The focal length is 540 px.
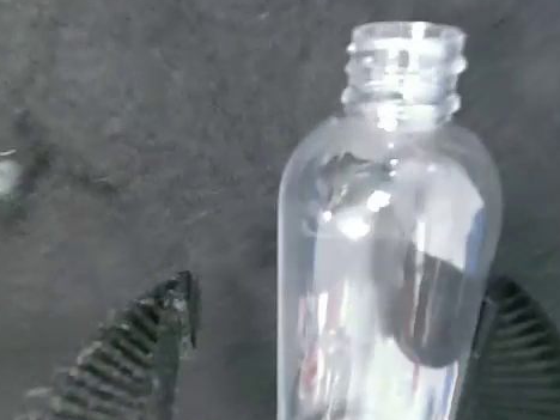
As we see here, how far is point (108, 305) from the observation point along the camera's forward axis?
0.482 ft

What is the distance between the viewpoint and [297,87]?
11.8cm

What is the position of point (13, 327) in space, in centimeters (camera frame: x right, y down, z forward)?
(-7.6, 3.4, 15.2)

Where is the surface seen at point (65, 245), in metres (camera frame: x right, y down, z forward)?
(-0.056, 0.009, 0.138)

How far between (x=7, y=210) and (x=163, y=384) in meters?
0.067

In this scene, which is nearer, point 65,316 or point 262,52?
point 262,52

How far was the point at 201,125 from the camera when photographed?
123 millimetres

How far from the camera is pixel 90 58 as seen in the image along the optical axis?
0.116 meters

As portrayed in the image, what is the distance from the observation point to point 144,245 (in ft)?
0.452

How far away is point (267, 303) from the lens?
14.5 centimetres

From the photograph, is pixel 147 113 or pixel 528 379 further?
pixel 147 113

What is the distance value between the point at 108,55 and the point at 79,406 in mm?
71

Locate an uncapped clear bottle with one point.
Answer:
(391, 248)

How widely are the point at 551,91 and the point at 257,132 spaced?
0.062 meters

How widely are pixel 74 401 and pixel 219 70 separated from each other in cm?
7.1

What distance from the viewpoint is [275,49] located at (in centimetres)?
11.5

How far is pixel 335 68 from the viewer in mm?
116
